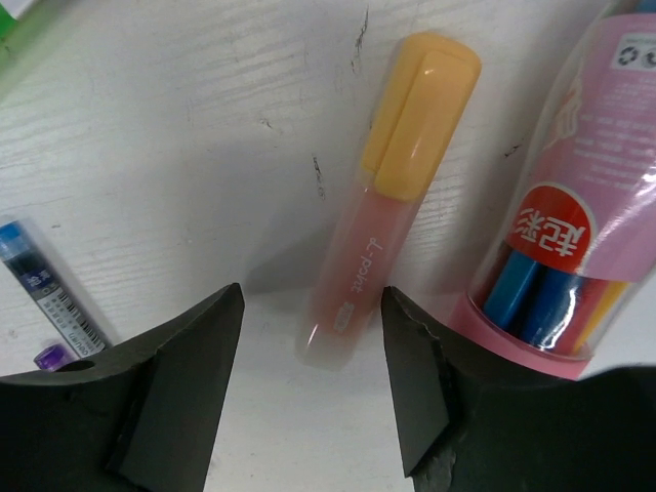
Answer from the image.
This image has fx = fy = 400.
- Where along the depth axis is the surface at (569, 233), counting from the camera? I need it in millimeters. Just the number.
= 103
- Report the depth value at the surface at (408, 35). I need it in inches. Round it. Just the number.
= 5
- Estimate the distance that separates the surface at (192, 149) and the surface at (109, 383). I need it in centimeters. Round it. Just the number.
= 9
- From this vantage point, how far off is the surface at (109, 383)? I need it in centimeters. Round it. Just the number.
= 6
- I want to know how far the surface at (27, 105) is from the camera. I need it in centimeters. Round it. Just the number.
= 13
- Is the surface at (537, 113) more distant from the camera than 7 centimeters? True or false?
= true
